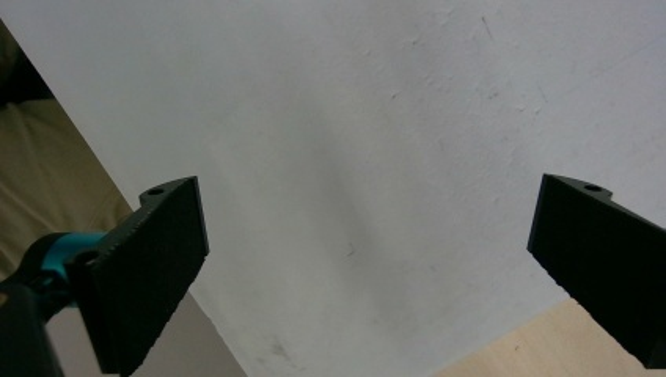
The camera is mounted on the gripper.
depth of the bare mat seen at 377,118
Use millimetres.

204 millimetres

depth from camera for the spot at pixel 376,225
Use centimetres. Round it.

21 centimetres

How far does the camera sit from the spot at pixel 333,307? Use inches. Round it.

9 inches

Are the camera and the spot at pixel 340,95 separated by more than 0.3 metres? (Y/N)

N

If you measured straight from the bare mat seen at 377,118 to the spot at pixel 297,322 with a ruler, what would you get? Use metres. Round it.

0.14 metres

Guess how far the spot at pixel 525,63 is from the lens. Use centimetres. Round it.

20 centimetres

